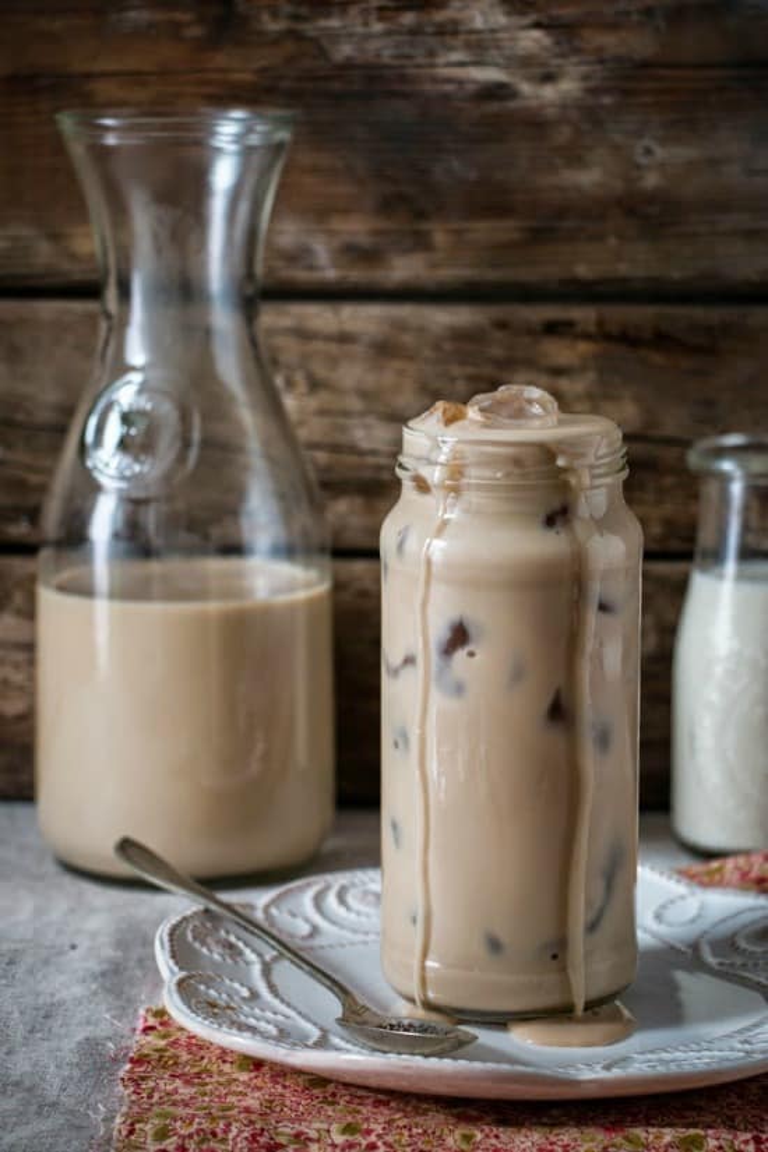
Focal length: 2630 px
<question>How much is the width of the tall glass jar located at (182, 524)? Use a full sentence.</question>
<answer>The physical width of the tall glass jar located at (182, 524) comes out to 0.089 meters.</answer>
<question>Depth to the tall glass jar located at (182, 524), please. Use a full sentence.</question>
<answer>By my estimate, the tall glass jar located at (182, 524) is 0.862 meters from the camera.</answer>
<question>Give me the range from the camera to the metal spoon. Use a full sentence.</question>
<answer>The range from the camera to the metal spoon is 0.721 meters.</answer>
